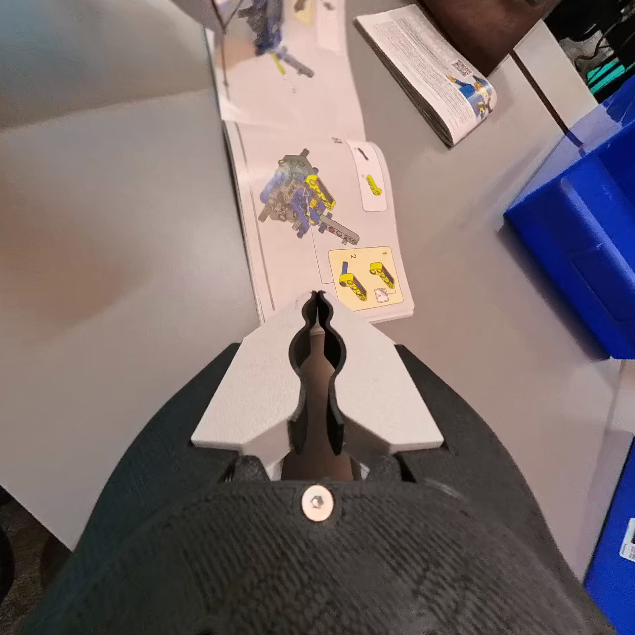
Prompt: From the camera, how far is the spot at pixel column 414, row 434?
Response: 6.6 centimeters

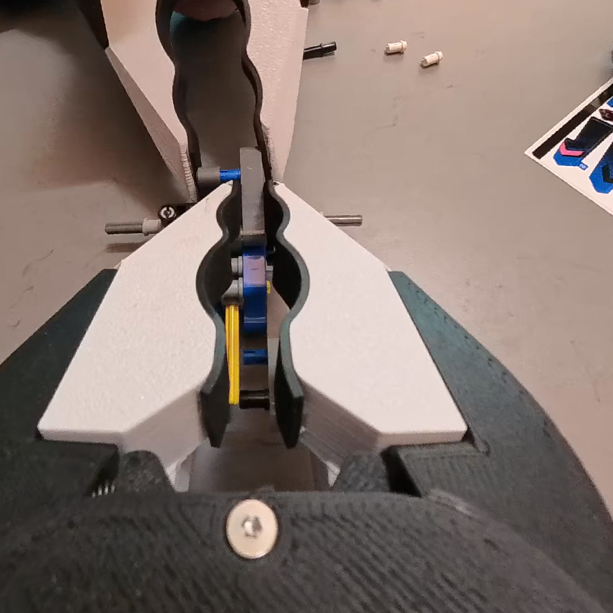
Prompt: From the camera, how far is the spot at pixel column 405, row 258?
Response: 18.5 centimeters

